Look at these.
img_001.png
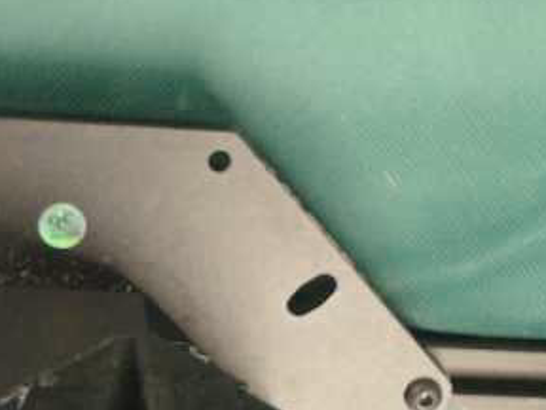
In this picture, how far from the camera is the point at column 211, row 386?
4.3in.
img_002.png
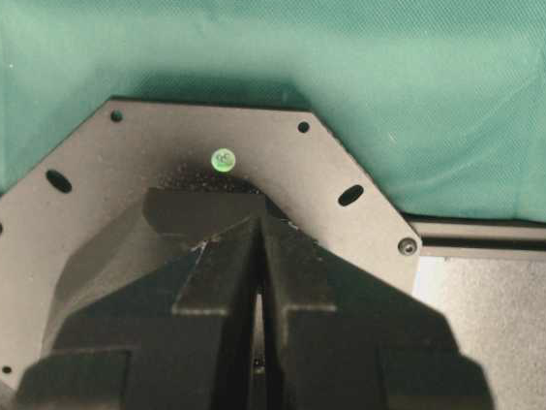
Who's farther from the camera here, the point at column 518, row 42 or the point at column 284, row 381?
The point at column 518, row 42 is the farther one.
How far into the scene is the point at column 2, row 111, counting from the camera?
Approximately 11.2in.
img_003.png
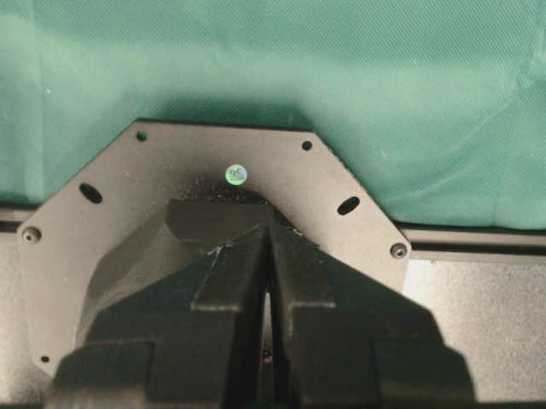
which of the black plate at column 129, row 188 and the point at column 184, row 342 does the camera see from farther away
The black plate at column 129, row 188 lies farther out.
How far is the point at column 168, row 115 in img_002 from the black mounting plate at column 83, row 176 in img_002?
roughly 1.8in
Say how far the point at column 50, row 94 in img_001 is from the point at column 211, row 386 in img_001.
Roughly 7.5in in a straight line.
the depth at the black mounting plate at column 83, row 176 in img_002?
I'd say 10.8in.
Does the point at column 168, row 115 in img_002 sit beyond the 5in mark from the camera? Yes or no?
Yes.
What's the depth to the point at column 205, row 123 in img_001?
I'd estimate 11.3in.
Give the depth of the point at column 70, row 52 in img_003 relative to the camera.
Approximately 10.1in.
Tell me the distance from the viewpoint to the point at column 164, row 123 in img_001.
Depth: 10.8in.
